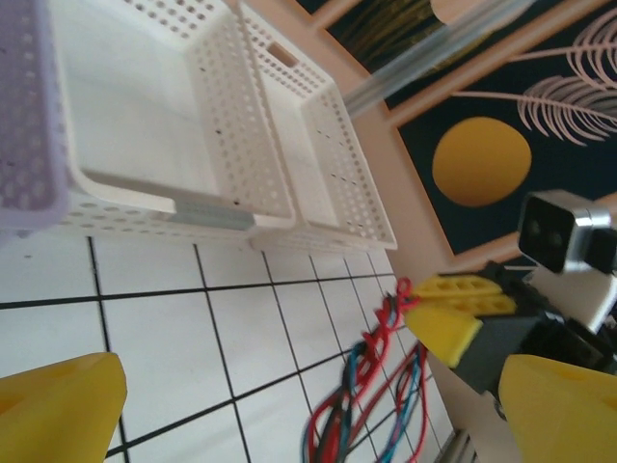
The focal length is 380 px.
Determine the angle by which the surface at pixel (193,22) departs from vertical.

~7°

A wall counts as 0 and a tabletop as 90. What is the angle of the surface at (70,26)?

~89°

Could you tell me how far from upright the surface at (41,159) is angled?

~5°

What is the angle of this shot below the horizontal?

~28°

